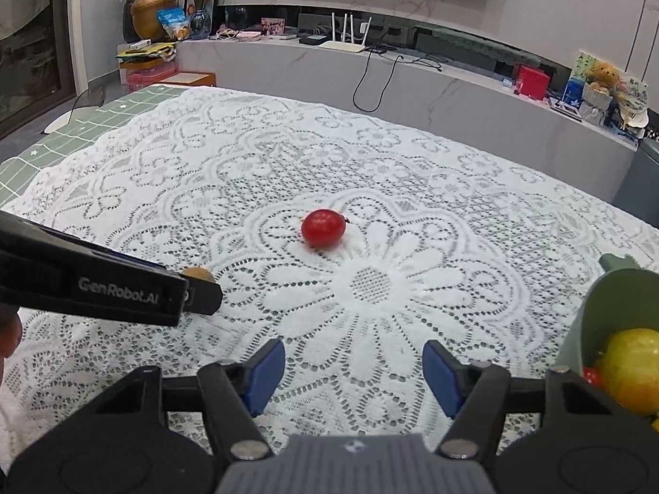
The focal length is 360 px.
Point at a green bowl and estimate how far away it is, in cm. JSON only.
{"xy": [629, 297], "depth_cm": 18.5}
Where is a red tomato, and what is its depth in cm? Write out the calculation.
Location: (322, 228)
Opposite edges: (312, 246), (332, 210)
Size in the image = sqrt((332 - 312)^2 + (246 - 210)^2) = 41 px
True size: about 3.2 cm
Depth = focal length * true size / size in the image = 360 * 3.2 / 41 = 28.1 cm
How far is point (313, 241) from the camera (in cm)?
27.1
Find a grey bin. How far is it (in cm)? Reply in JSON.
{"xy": [656, 176], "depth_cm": 95.5}
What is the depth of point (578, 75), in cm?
122.5
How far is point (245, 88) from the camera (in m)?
1.642
